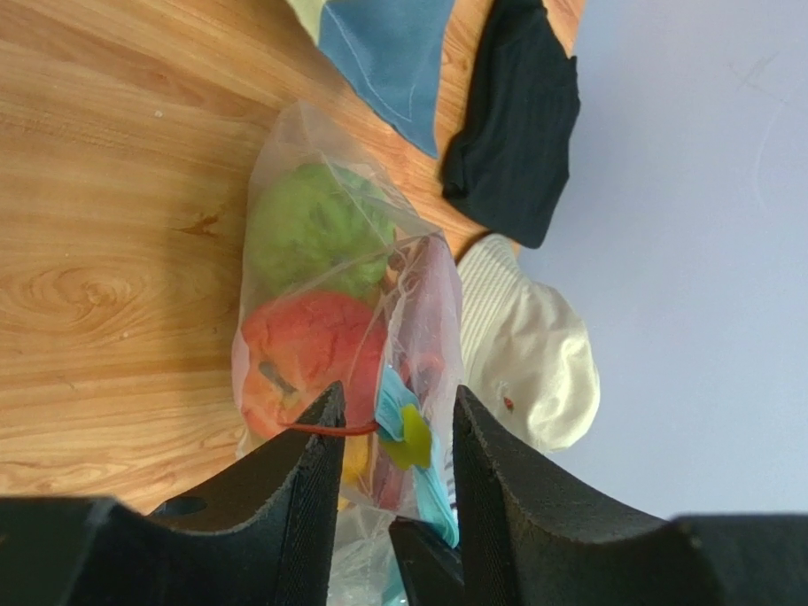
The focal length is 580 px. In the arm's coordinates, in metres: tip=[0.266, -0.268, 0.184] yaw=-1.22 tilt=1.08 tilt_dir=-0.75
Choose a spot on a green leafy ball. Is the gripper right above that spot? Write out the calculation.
Green leafy ball: at (316, 229)
Where the gripper would land: (28, 268)
Error right in the picture ≈ 0.061 m
Error up in the picture ≈ 0.017 m
Picture right, in the arm's axes = (cos(yaw), sin(yaw)) = (cos(-1.22), sin(-1.22)) = (0.344, -0.939)
Picture up, in the arm's axes = (-sin(yaw), cos(yaw)) = (0.939, 0.344)
Move = error right × picture right + error up × picture up = 0.061 × (0.344, -0.939) + 0.017 × (0.939, 0.344) = (0.037, -0.051) m
Target = tip + move = (0.266, -0.268) + (0.037, -0.051) = (0.303, -0.319) m
Length of the move = √(0.037² + (-0.051)²) = 0.063 m
Lined up (within 0.02 m)? 0.063 ≥ 0.02, so no
